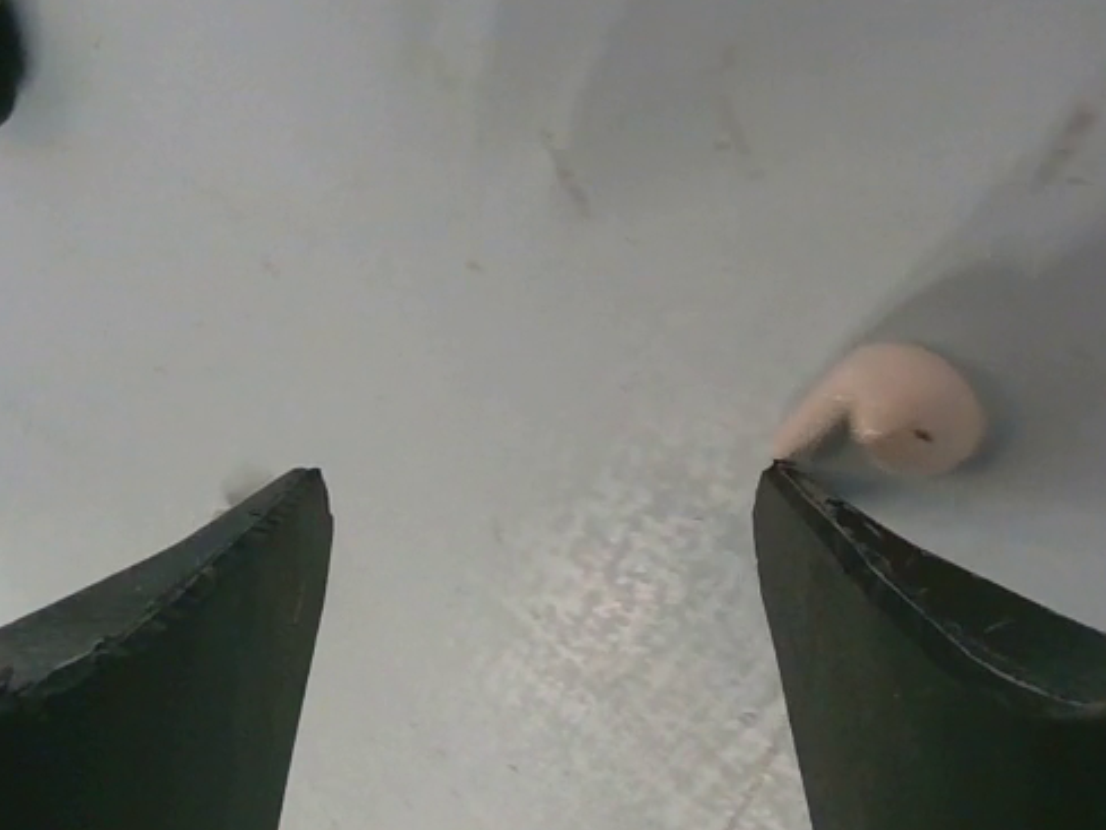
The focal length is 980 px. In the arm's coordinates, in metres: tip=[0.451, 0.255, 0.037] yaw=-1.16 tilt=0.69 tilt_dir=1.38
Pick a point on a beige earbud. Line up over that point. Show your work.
Beige earbud: pixel (894, 394)
Spot straight below the gripper: (611, 422)
Gap right in the image ≈ 0.045 m
Gap up in the image ≈ 0.022 m
Image right, in the arm's axes = (cos(yaw), sin(yaw)) = (cos(-1.16), sin(-1.16)) = (0.399, -0.917)
Image up, in the arm's axes = (-sin(yaw), cos(yaw)) = (0.917, 0.399)
Move = gap right × image right + gap up × image up = 0.045 × (0.399, -0.917) + 0.022 × (0.917, 0.399) = (0.038, -0.032) m
Goal = tip + move = (0.451, 0.255) + (0.038, -0.032) = (0.489, 0.223) m
Length of the move = √(0.038² + (-0.032)²) = 0.050 m
Lined up already (within 0.02 m)? 0.050 ≥ 0.02, so no
